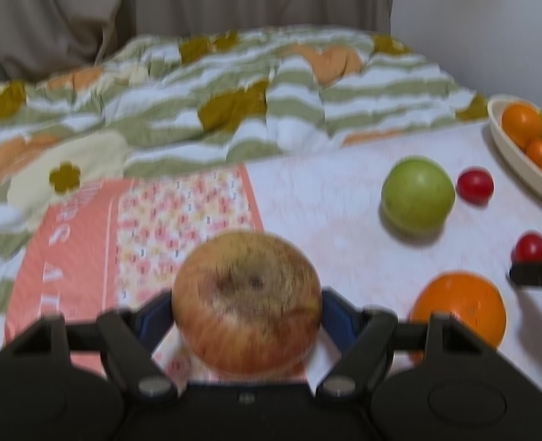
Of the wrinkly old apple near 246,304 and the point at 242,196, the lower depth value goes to the wrinkly old apple near 246,304.
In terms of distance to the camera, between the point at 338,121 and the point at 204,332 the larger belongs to the point at 338,121.
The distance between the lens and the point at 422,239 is 8 inches.
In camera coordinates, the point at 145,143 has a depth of 23 inches.
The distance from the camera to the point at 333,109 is 27 inches.
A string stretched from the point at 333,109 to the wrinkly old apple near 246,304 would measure 26 inches.
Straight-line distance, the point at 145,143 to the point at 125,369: 23 inches.
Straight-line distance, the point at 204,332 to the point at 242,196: 5 inches.
